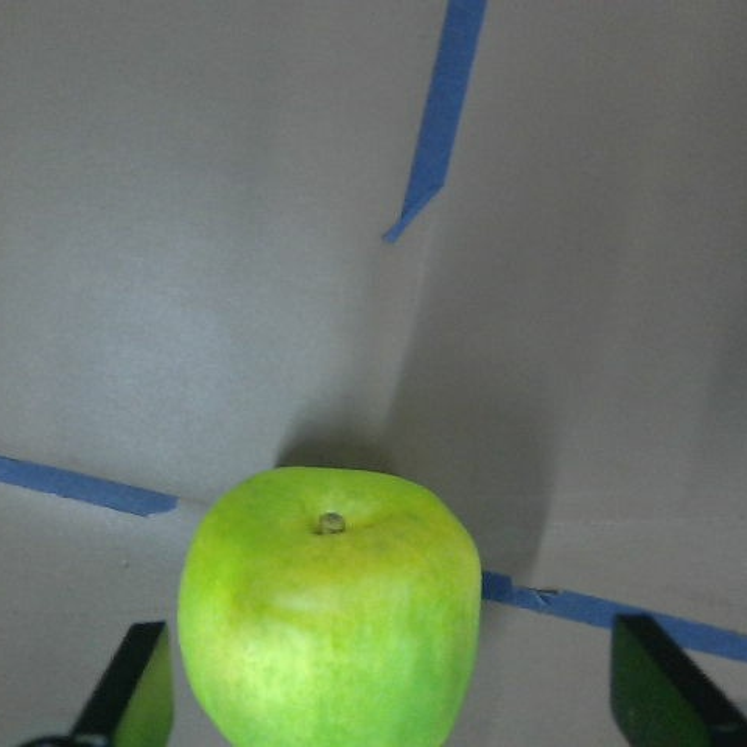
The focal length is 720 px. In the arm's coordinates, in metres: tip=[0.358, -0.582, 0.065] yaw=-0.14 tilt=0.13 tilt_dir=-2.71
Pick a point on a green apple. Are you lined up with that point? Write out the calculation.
Green apple: pixel (330, 607)
Spot straight below the gripper: (387, 629)
Gap right in the image ≈ -0.013 m
Gap up in the image ≈ 0.005 m
Image right, in the arm's axes = (cos(yaw), sin(yaw)) = (cos(-0.14), sin(-0.14)) = (0.990, -0.140)
Image up, in the arm's axes = (-sin(yaw), cos(yaw)) = (0.140, 0.990)
Move = gap right × image right + gap up × image up = -0.013 × (0.990, -0.140) + 0.005 × (0.140, 0.990) = (-0.012, 0.007) m
Goal = tip + move = (0.358, -0.582) + (-0.012, 0.007) = (0.346, -0.575) m
Distance to move = √((-0.012)² + 0.007²) = 0.014 m
Lined up (within 0.02 m)? 0.014 < 0.02, so yes
